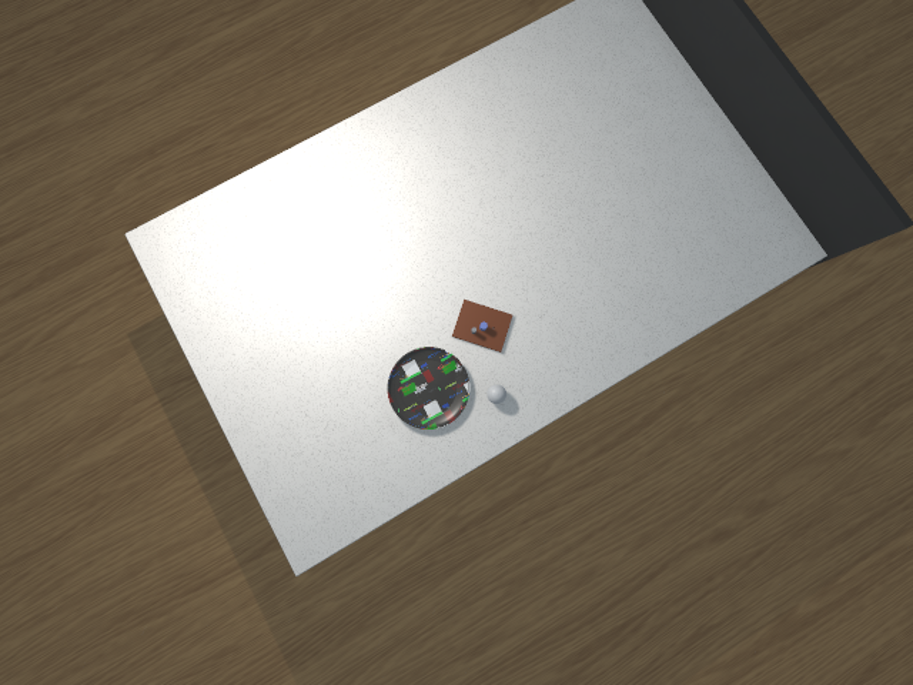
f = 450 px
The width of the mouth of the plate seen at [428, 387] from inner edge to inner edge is 17.5 cm.
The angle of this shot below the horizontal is 81°.
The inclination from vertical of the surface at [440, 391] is 90°.
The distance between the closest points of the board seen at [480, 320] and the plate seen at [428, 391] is 3.7 cm.
